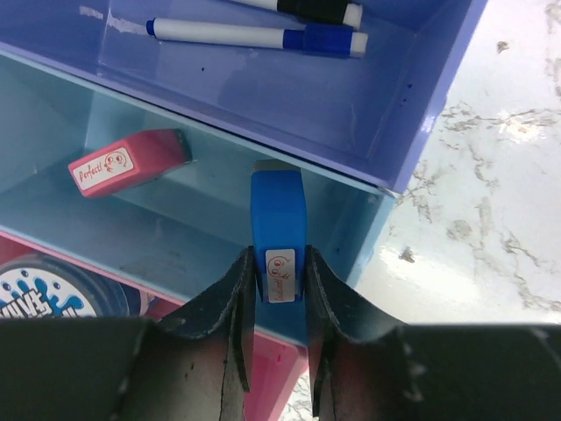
Tell me how far it is between the blue wedge block at pixel column 277, row 215 and the spot at pixel column 232, row 375. Measure in mm. Don't guess: give None if it isn't shown. -> About 59 mm.
What depth does the camera see the spot at pixel column 313, row 373 at? Measure in mm. -> About 110 mm.
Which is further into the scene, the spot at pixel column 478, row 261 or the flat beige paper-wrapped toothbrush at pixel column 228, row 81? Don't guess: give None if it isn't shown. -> None
Where in the image do you see the pink eraser, and how far from the camera (in mm)? Don't guess: give None if it isn't shown. -> column 127, row 161, 151 mm
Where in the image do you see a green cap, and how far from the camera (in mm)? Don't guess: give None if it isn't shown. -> None
Looking at this photo, what's the depth of the purple-blue bin at pixel column 290, row 87? Measure in mm. Don't guess: give None if it isn't shown. -> About 183 mm.
So how far away from us is the blue cap at pixel column 328, row 40 in this picture? Measure in mm. Don't guess: give None if it isn't shown. -> About 163 mm.
What's the camera's distance to the spot at pixel column 202, row 257? Measure in mm. -> About 183 mm.
